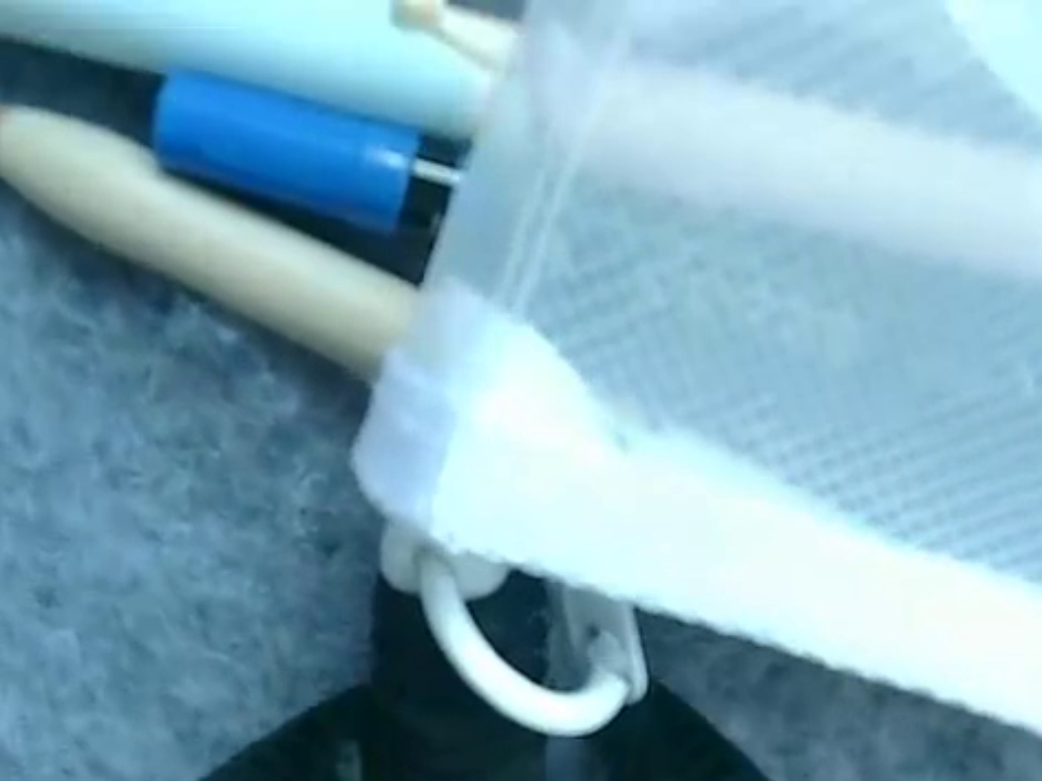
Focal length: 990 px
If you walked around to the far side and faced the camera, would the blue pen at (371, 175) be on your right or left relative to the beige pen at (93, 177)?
left

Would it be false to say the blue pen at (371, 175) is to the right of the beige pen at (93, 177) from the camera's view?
no

